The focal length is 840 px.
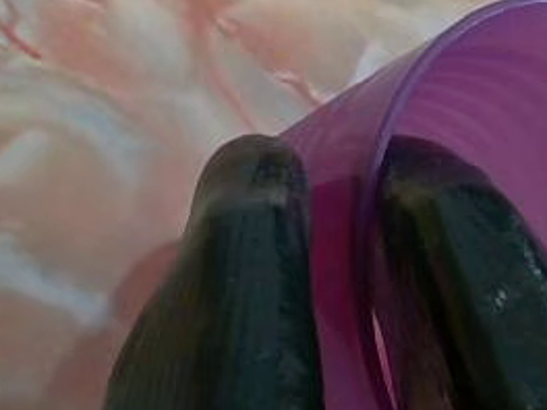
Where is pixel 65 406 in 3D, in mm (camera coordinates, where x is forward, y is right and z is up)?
(166, -40, -39)

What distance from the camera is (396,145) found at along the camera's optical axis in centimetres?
10.1

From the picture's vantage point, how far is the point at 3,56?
192 mm

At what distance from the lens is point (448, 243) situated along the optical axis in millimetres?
74

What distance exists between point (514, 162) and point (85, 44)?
10.6cm

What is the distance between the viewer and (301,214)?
82mm

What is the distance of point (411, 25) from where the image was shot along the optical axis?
0.873ft

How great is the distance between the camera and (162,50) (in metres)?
0.215

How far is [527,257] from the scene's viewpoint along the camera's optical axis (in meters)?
0.072

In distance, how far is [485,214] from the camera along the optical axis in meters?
0.077

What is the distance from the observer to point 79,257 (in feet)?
0.592

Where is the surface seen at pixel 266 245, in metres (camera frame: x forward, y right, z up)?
(0.073, -0.001, -0.003)

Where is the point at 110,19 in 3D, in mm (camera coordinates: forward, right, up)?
(211, -42, 47)
